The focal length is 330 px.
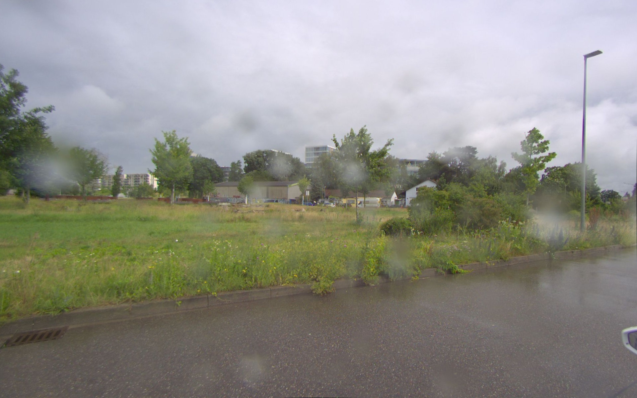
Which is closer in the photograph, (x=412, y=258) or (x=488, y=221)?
(x=412, y=258)

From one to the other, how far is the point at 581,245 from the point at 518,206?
10.8 ft

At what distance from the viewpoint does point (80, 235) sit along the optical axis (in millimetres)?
9938

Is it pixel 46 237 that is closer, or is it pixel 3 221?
pixel 46 237

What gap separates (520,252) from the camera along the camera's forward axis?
9.75 meters

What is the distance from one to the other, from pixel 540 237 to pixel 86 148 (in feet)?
177

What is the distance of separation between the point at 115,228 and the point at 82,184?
42.3 meters

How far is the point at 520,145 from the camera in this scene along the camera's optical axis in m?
17.7

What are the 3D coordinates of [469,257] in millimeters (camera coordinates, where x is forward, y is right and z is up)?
(8419, 3822, -1382)

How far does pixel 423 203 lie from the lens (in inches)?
603

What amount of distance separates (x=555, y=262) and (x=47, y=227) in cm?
1760

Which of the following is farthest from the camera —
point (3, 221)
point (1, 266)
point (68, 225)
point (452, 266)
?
point (3, 221)

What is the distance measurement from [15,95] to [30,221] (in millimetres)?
14033

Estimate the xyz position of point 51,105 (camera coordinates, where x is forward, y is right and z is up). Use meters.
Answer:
(23.29, -19.20, 6.57)

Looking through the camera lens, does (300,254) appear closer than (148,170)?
Yes

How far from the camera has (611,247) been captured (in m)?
14.3

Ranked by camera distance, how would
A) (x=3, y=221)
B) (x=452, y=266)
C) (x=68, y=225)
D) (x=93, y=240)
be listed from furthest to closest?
(x=3, y=221)
(x=68, y=225)
(x=93, y=240)
(x=452, y=266)

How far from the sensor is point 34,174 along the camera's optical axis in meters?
31.5

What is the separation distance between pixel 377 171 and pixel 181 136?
65.4 feet

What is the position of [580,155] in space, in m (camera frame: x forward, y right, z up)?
(14.87, 11.82, 2.03)

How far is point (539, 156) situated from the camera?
17.7 m

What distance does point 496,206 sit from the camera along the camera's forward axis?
1532cm

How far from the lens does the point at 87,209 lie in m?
16.8
